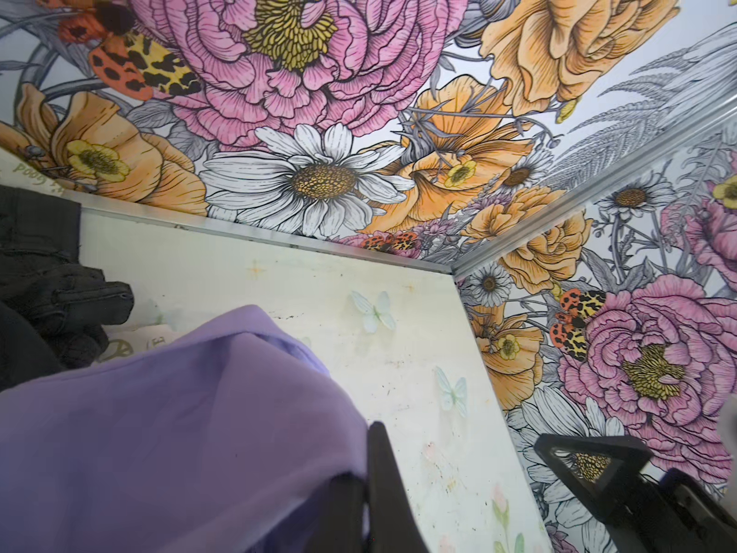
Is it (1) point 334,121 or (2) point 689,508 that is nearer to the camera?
(2) point 689,508

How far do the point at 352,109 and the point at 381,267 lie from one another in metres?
0.360

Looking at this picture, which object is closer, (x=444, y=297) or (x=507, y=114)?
(x=507, y=114)

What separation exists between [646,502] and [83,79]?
591mm

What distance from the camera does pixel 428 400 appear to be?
618mm

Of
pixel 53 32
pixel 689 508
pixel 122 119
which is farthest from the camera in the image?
pixel 122 119

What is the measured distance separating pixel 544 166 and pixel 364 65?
1.455 feet

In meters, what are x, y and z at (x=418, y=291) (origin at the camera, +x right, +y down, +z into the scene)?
(0.122, 0.032, 0.757)

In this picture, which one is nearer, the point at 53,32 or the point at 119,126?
the point at 53,32

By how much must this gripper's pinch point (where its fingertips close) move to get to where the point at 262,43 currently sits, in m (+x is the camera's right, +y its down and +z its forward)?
(-0.107, -0.270, 0.213)

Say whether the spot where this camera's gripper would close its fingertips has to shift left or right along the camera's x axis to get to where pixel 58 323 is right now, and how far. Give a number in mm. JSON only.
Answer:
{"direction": "left", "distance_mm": 260}

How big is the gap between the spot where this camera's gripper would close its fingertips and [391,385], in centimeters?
49.9

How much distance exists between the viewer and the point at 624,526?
0.234 meters

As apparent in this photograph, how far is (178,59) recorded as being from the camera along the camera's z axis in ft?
0.989

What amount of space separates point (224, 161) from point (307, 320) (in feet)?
0.839

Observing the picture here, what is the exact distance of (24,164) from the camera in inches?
13.40

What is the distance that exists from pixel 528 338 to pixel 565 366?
9.8cm

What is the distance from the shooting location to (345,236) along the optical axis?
2.160 ft

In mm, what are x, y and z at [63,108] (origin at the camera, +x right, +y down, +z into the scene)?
(-317, -163, 314)

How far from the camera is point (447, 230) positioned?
2.450ft

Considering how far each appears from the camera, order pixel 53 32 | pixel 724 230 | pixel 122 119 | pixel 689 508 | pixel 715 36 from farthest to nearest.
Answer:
pixel 724 230 → pixel 715 36 → pixel 122 119 → pixel 53 32 → pixel 689 508

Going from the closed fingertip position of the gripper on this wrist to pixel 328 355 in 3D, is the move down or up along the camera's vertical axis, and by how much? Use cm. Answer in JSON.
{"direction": "down", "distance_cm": 7.4}

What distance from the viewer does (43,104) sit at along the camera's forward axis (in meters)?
0.307

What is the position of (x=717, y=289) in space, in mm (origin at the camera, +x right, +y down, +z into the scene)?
(629, 21, 562)

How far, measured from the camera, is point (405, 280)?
73.9 cm

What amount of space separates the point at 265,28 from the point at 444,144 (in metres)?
0.300

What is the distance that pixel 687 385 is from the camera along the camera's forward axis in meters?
0.584
